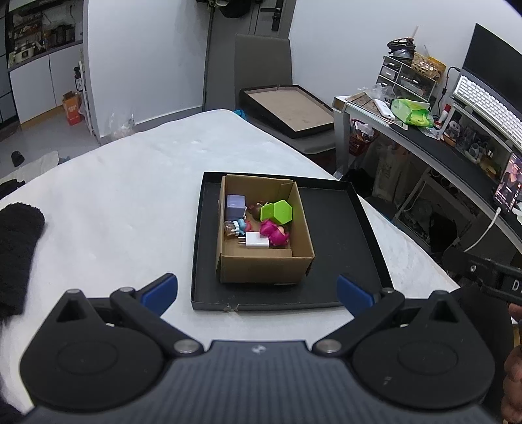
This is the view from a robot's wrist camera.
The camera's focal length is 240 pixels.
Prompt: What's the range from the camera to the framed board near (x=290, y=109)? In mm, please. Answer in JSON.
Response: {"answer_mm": 988}

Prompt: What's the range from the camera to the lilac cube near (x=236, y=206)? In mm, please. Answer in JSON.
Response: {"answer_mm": 478}

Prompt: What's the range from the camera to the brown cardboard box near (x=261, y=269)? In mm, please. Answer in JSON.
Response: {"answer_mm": 377}

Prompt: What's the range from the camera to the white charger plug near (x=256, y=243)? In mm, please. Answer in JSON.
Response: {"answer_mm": 461}

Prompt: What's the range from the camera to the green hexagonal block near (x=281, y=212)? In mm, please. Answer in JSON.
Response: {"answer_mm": 470}

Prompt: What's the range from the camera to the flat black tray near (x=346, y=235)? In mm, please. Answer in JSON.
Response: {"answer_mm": 544}

